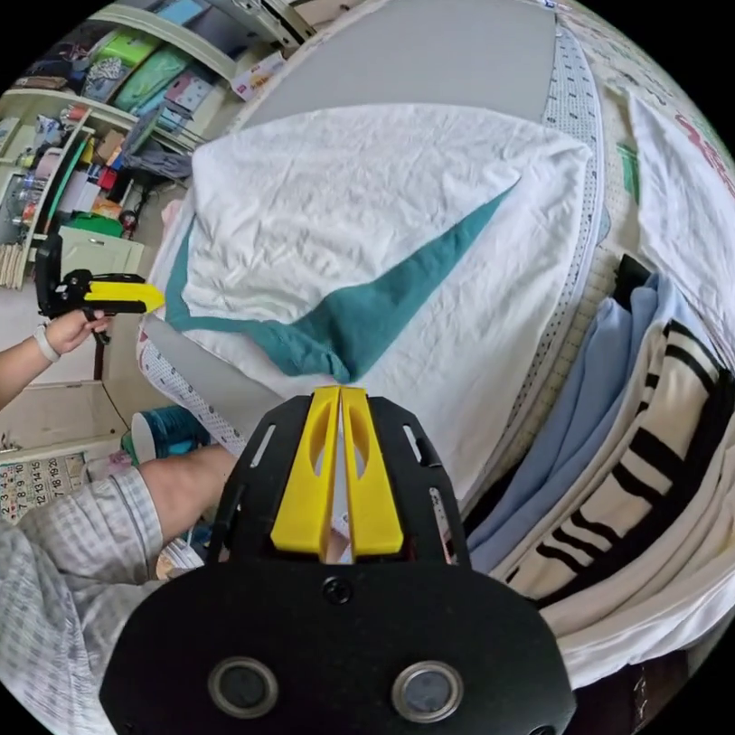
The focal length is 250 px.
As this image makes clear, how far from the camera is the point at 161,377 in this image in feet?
1.048

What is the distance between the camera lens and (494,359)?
0.188 meters

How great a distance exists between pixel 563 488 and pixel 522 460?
5.5cm

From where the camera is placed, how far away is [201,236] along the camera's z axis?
0.301 metres

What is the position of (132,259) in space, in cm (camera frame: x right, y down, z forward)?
(-149.9, -77.0, 115.0)

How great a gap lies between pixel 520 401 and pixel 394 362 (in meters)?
0.111

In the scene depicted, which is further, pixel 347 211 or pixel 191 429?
pixel 191 429

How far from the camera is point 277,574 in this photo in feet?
0.134

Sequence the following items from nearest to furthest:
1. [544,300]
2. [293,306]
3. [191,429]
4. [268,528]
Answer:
1. [268,528]
2. [544,300]
3. [293,306]
4. [191,429]

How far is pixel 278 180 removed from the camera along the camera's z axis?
0.261m

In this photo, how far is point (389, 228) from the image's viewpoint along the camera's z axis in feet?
0.692

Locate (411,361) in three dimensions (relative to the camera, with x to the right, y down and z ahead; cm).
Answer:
(3.6, -0.6, 20.9)

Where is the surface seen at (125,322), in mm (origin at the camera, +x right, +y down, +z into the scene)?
(-1688, -378, 1287)

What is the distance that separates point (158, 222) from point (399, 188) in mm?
1820

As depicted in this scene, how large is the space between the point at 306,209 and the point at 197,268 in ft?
0.588

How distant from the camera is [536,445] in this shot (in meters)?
0.182

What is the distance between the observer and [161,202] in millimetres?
1169

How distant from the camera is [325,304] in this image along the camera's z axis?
0.727 ft

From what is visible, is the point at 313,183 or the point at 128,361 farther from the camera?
the point at 128,361

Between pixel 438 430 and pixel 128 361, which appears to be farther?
pixel 128 361

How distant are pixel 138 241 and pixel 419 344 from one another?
2.159 meters

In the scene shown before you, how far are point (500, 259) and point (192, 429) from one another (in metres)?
1.054

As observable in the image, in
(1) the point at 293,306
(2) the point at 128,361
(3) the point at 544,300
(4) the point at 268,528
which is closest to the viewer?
(4) the point at 268,528
